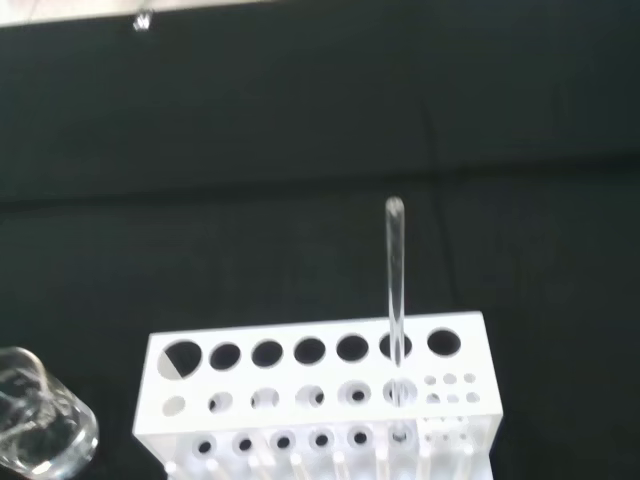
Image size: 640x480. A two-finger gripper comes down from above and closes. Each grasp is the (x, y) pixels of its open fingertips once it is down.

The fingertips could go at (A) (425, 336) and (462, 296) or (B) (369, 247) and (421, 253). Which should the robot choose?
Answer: B

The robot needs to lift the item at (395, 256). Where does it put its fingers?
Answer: [[365, 259], [426, 251]]

